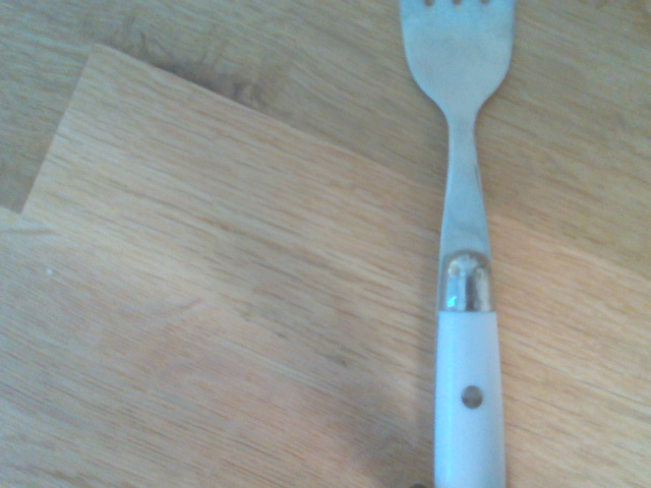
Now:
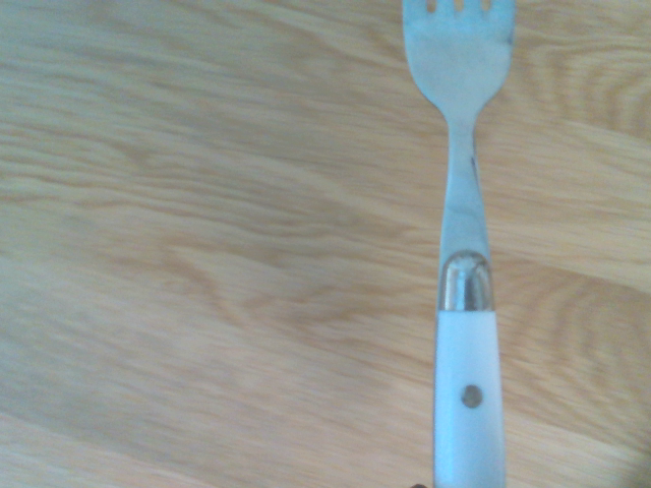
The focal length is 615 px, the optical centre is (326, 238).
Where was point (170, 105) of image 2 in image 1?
out of view
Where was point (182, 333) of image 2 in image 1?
[581, 58]
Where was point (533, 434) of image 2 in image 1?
out of view
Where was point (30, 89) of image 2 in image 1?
out of view
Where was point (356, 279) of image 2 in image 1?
out of view
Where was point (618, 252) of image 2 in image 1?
out of view
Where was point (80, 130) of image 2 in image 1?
out of view
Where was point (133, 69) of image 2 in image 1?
out of view
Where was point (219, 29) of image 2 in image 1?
out of view
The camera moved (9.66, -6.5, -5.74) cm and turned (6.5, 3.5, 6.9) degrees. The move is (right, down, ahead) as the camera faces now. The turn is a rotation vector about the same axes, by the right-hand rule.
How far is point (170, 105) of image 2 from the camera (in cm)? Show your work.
In image 1: out of view, so can't triangulate
Depth by eye ≈ 22.3 cm
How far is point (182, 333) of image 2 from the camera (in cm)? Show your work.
In image 1: (581, 58)
Lens distortion: small
Without the rotation = (581, 58) rotated by (-6.5, -3.5, -6.9) degrees = (514, 109)
Disparity in x = 514 − 182 = 332 px
Pixels from centre = 514 − 326 = 188 px
Depth = (focal length × move right − pixels from centre × move ahead) ÷ disparity = (615 × 9.66 − 188 × (-5.74)) ÷ 332 = (5940.9 − (-1079.12)) ÷ 332 = 7020.02 ÷ 332 = 21.1 cm
